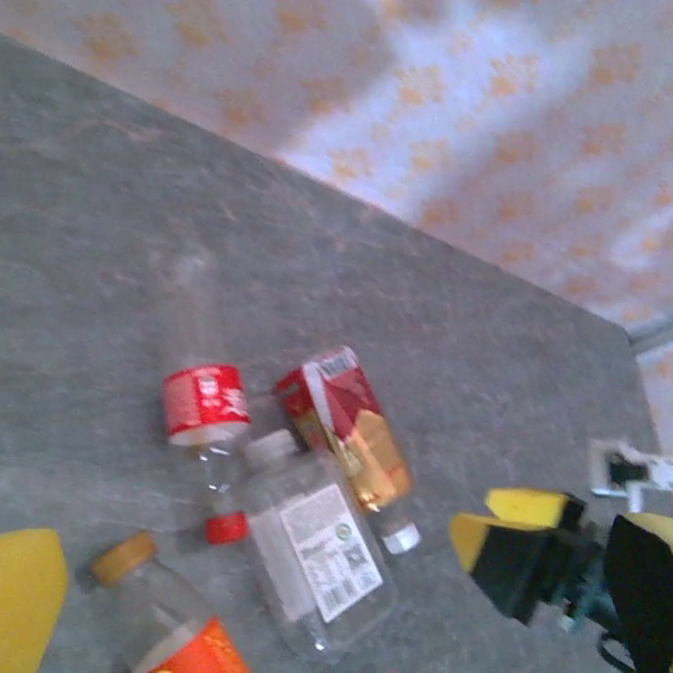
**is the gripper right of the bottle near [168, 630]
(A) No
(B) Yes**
B

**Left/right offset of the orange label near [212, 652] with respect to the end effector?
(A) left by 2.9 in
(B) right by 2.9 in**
A

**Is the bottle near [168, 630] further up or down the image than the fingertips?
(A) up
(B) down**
B

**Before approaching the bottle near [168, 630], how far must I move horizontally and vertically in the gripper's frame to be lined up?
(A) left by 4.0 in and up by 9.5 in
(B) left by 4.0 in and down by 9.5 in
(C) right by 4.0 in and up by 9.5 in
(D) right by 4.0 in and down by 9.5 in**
B

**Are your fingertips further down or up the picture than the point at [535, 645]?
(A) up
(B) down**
A

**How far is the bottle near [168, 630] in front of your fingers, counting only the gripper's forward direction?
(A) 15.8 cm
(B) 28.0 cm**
A

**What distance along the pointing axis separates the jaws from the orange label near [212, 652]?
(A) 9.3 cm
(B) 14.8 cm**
B

